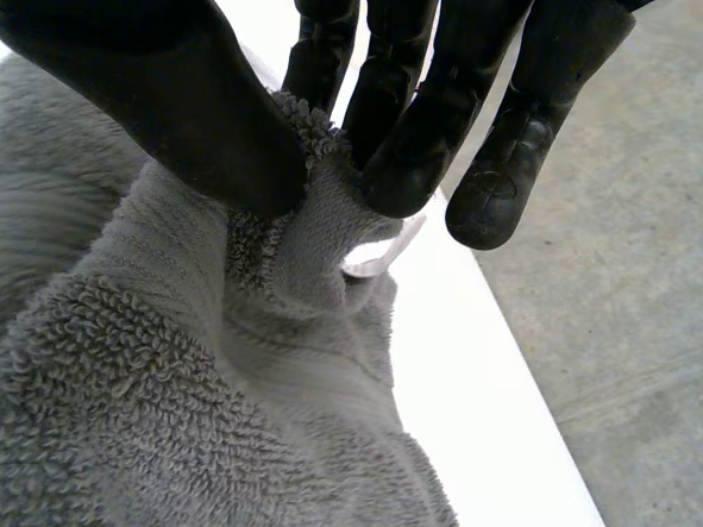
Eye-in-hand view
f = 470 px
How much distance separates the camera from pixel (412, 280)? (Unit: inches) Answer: Approx. 16.6 inches
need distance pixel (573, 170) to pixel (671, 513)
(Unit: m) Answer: Approx. 0.419 meters
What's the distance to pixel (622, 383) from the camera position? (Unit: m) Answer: Approx. 0.553 meters
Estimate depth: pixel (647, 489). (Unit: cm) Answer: Approx. 51.3 centimeters
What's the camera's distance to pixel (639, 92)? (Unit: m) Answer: Approx. 0.635 meters
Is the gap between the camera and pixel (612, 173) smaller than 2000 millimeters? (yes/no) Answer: Yes
